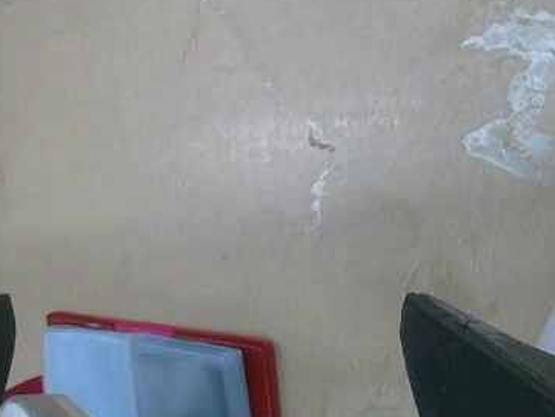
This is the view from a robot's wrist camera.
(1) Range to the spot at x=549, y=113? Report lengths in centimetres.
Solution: Close to 24 centimetres.
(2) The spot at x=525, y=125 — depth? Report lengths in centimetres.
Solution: Looks like 25 centimetres.
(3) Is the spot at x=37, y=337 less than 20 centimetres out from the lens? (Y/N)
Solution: N
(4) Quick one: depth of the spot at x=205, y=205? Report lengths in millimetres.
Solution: Depth: 326 millimetres.
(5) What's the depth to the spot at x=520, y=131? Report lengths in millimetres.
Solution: The camera is 249 millimetres from the spot at x=520, y=131.
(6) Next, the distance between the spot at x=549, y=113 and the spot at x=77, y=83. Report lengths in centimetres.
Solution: Straight line: 24 centimetres.
